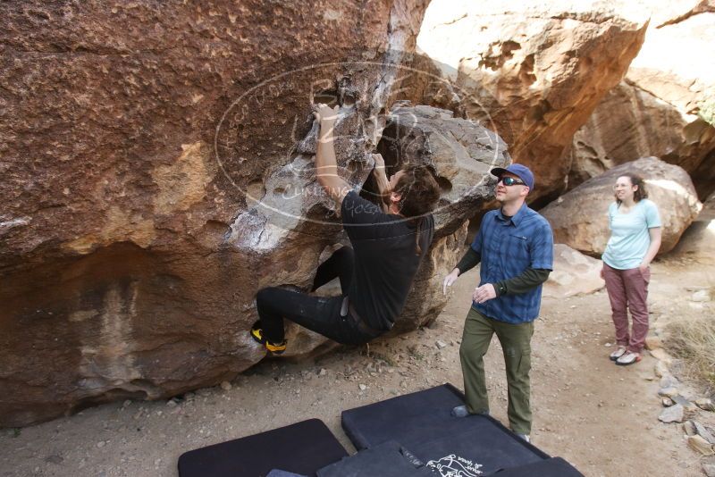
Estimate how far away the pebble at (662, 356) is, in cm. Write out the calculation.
Edge pixels: (648, 351), (672, 361)
True size: about 22.1 cm
Size in the image = sqrt((672 - 648)^2 + (361 - 351)^2) = 26 px
Focal length: about 500 px
Distance from the camera = focal length * true size / size in the image = 500 * 22.1 / 26 = 425.0 cm
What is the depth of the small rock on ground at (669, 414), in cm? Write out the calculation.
Edge pixels: (658, 416), (684, 415)
True size: about 18.6 cm
Size in the image = sqrt((684 - 658)^2 + (416 - 415)^2) = 26 px
Distance from the camera = focal length * true size / size in the image = 500 * 18.6 / 26 = 357.7 cm
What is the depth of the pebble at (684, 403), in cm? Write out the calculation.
Edge pixels: (668, 395), (695, 408)
True size: about 21.9 cm
Size in the image = sqrt((695 - 668)^2 + (408 - 395)^2) = 30 px
Distance from the camera = focal length * true size / size in the image = 500 * 21.9 / 30 = 365.0 cm
